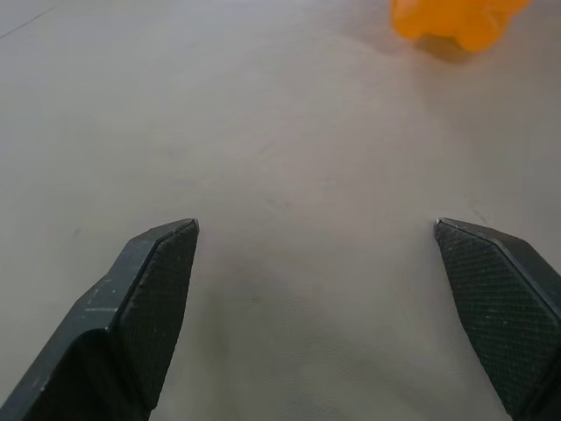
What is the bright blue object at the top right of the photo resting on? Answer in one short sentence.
The object at the top right is orange, not blue, and it rests on a pale grey surface.
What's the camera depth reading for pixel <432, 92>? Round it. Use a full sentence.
Pixel <432, 92> is at a depth of 0.13 m.
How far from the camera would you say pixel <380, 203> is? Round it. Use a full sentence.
Pixel <380, 203> lies at roughly 0.11 m from the camera.
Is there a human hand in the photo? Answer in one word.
No
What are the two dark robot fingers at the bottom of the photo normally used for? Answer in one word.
Gripping
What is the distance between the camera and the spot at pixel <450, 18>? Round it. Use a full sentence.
The camera is separated from the spot at pixel <450, 18> by 0.12 m.
